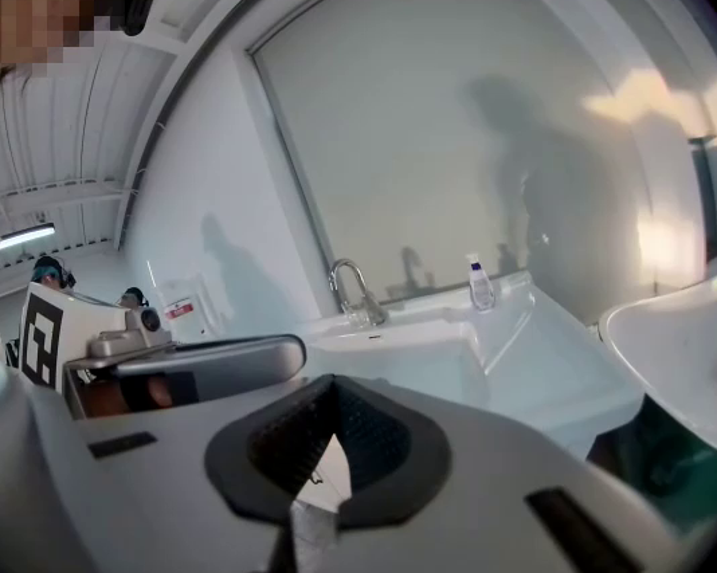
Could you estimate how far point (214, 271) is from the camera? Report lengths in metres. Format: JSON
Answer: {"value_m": 1.034}
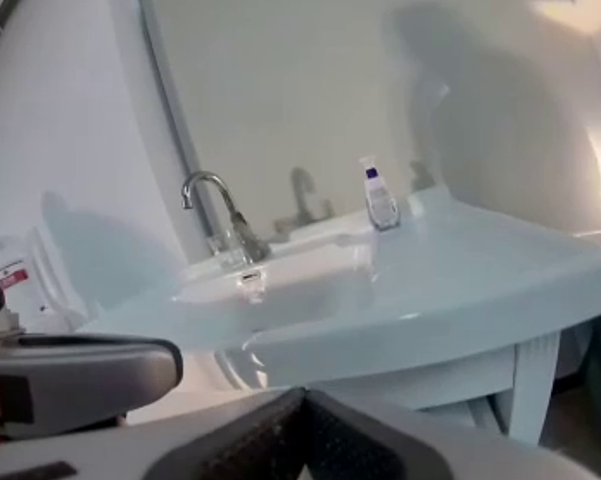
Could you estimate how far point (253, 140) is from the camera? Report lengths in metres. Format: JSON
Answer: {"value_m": 0.784}
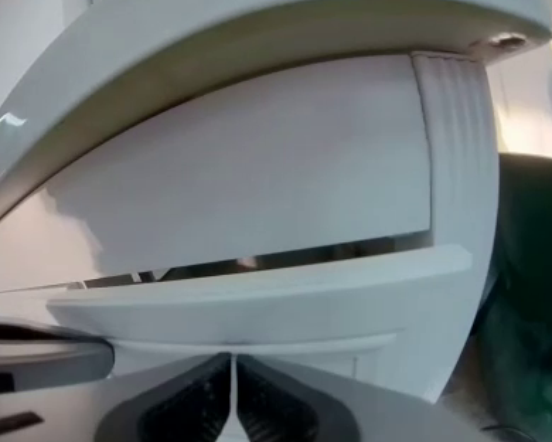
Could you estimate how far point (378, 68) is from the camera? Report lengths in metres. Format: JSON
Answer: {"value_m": 0.090}
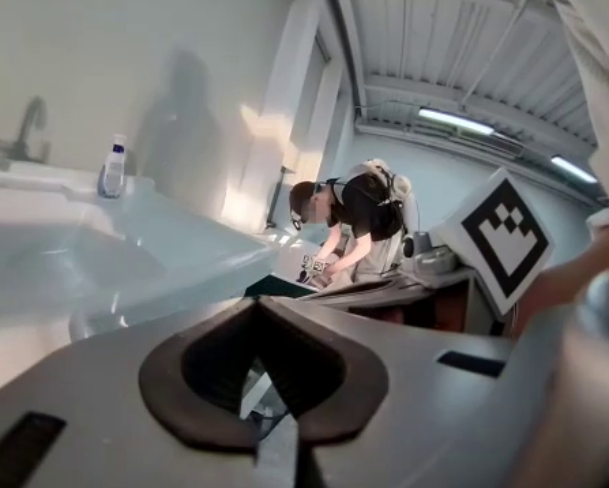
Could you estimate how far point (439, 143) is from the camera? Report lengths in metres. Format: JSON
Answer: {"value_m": 3.209}
